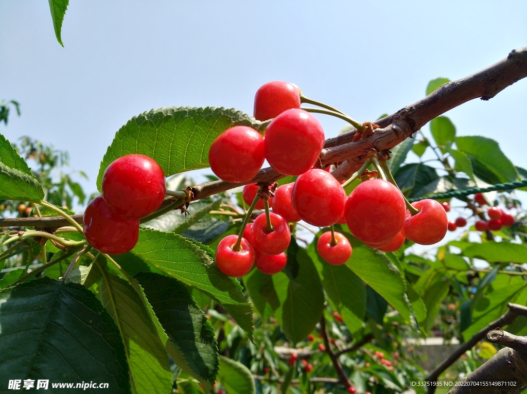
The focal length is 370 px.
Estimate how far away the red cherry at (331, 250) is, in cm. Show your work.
Opposite edges: (316, 248), (351, 248)
Physical size ~ 2.1 cm
Size in the image = 351 - 316 = 35 px
Depth = focal length * physical size / size in the image = 370 * 2.1 / 35 = 22.2 cm
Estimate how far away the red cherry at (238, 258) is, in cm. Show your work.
Opposite edges: (234, 234), (234, 277)
Physical size ~ 2.1 cm
Size in the image = 277 - 234 = 43 px
Depth = focal length * physical size / size in the image = 370 * 2.1 / 43 = 18.1 cm
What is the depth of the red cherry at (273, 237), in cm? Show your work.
Opposite edges: (270, 211), (270, 255)
Physical size ~ 2.2 cm
Size in the image = 255 - 211 = 44 px
Depth = focal length * physical size / size in the image = 370 * 2.2 / 44 = 18.5 cm
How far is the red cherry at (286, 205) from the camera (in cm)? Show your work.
Opposite edges: (283, 184), (291, 222)
Physical size ~ 2.0 cm
Size in the image = sqrt((291 - 283)**2 + (222 - 184)**2) = 39 px
Depth = focal length * physical size / size in the image = 370 * 2.0 / 39 = 19.0 cm
